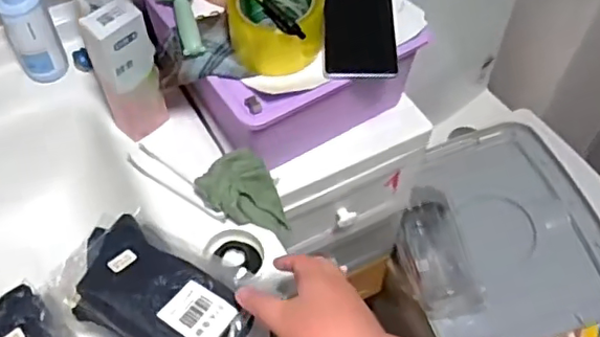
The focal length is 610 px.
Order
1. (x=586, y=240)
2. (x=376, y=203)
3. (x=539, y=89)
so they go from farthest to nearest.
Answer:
(x=539, y=89) > (x=586, y=240) > (x=376, y=203)

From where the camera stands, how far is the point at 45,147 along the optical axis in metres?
0.832

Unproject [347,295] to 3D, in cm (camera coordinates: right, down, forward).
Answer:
(3.4, 9.6, 46.1)

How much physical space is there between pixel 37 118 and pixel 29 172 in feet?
0.253

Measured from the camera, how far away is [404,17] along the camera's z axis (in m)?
0.708

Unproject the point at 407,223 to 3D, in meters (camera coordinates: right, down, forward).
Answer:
(0.168, 0.089, 0.996)

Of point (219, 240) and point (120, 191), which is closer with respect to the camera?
point (219, 240)

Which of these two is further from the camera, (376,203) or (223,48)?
(376,203)

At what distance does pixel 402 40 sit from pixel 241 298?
367mm

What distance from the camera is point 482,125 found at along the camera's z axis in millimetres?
1306

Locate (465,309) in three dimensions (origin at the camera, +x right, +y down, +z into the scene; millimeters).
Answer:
(241, 210, 931)

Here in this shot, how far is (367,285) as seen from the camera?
3.519 feet

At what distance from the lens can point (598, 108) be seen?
1499 millimetres

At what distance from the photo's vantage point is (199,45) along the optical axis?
0.649 metres

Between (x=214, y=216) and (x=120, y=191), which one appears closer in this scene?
(x=214, y=216)

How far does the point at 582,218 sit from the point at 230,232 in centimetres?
58.3

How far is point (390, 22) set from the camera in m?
0.684

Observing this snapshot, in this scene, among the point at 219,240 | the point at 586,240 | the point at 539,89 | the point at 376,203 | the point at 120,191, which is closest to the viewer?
the point at 219,240

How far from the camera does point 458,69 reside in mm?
1296

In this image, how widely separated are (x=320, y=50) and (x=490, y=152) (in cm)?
56.7

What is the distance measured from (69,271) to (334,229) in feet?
1.254

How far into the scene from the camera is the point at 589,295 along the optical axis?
36.65 inches

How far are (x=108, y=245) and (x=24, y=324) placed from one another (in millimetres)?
107
